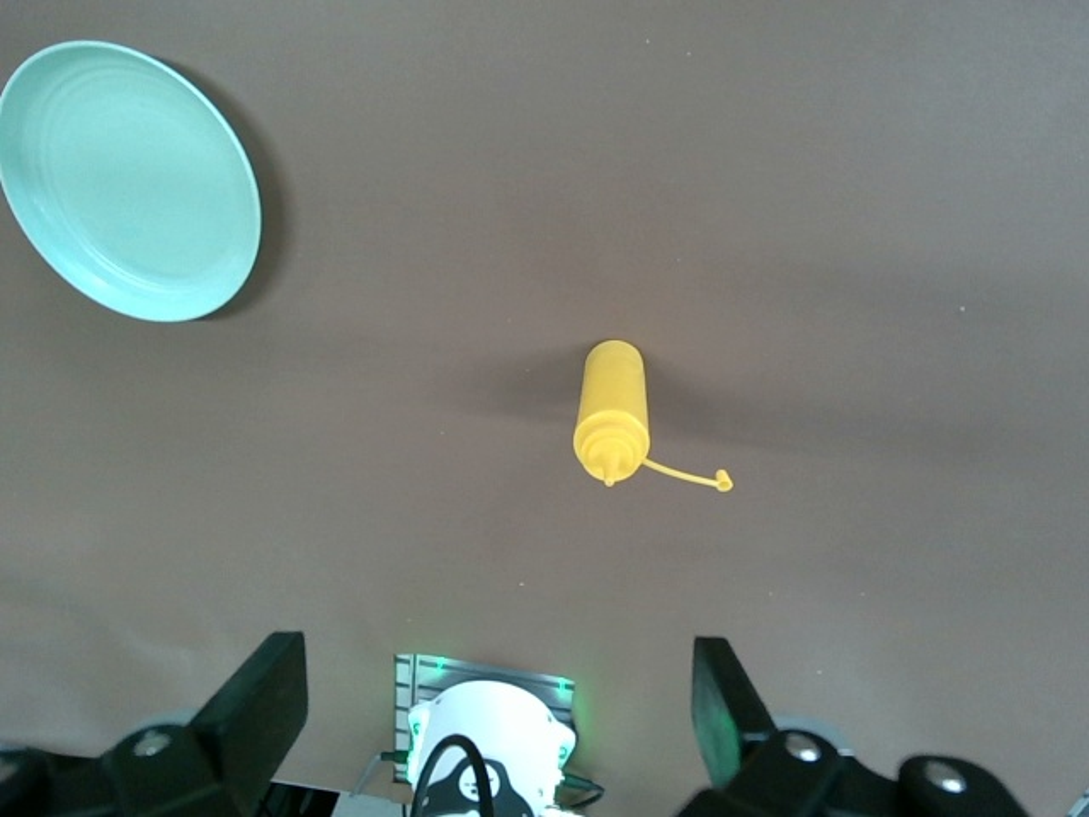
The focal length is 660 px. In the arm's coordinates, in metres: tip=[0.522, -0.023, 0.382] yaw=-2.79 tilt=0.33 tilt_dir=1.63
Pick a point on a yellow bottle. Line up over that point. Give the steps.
Yellow bottle: at (615, 426)
Spot straight below the gripper: (576, 279)
Error right in the picture: about 0.031 m
Error up in the picture: about -0.058 m
Picture right, in the arm's axes = (cos(yaw), sin(yaw)) = (cos(-2.79), sin(-2.79)) = (-0.939, -0.344)
Picture up, in the arm's axes = (-sin(yaw), cos(yaw)) = (0.344, -0.939)
Move = error right * picture right + error up * picture up = 0.031 * (-0.939, -0.344) + (-0.058) * (0.344, -0.939) = (-0.049, 0.044) m
New position = tip + move = (0.522, -0.023) + (-0.049, 0.044) = (0.473, 0.021) m
Distance to move = sqrt((-0.049)^2 + 0.044^2) = 0.066 m
Lined up before the move (within 0.02 m)? 0.066 >= 0.02, so no
